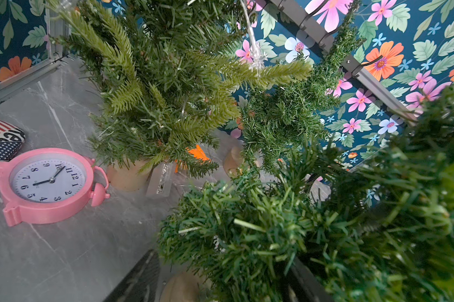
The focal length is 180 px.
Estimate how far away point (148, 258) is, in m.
0.080
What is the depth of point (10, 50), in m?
0.396
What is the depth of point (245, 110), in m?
0.448
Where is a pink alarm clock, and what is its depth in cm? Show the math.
Location: (46, 179)
Endpoints: (46, 148), (60, 220)
Span in the image = √((60 − 46)² + (220 − 148)²) = 73 px
Physical span ≈ 11.1 cm
Depth = focal length × physical span ÷ span in the image = 180 × 11.1 ÷ 73 = 27.4 cm
